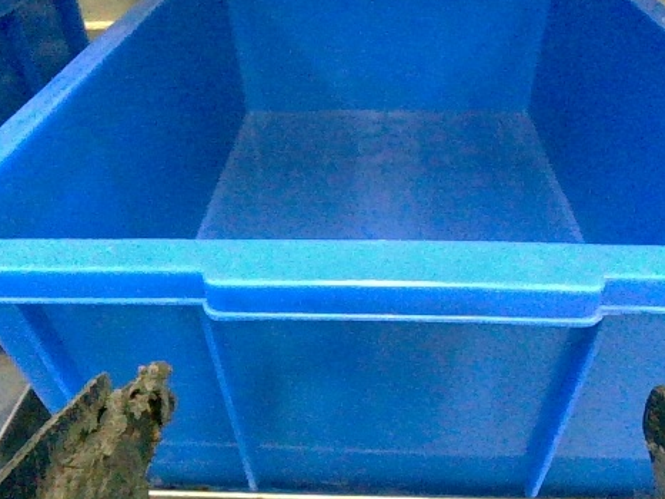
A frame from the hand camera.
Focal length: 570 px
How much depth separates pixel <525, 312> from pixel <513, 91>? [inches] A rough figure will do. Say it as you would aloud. seventeen inches
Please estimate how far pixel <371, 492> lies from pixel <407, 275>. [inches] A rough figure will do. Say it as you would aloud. six inches
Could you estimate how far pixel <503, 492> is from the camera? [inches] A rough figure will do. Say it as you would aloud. ten inches
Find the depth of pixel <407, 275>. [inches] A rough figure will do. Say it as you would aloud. six inches
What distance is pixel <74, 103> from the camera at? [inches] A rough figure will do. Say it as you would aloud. eleven inches
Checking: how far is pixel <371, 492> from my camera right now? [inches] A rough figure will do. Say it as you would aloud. eleven inches
